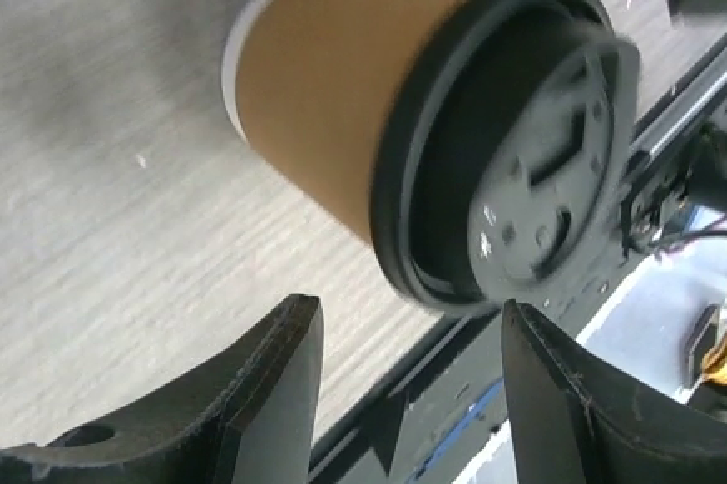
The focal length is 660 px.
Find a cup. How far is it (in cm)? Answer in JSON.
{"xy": [453, 115], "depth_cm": 13.8}
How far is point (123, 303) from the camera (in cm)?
20.3
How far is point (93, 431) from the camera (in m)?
0.071
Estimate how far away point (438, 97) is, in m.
0.135
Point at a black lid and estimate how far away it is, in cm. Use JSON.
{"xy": [509, 127], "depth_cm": 13.5}
